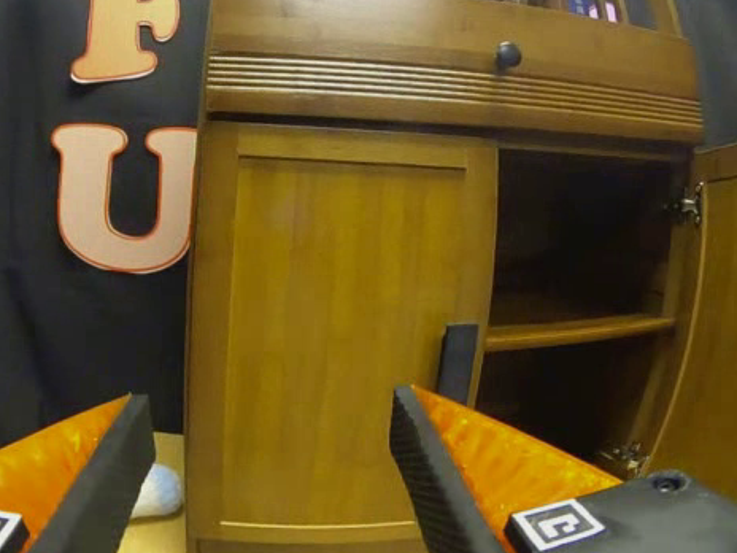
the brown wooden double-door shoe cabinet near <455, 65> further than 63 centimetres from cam No
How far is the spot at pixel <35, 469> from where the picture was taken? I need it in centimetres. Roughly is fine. Roughly 9 centimetres
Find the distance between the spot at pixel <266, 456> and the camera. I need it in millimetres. Roughly 456 millimetres
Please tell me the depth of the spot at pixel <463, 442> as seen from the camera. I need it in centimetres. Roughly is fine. Roughly 13 centimetres
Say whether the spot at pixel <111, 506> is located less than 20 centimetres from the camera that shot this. Yes
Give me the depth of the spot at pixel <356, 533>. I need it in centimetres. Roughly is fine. Roughly 48 centimetres
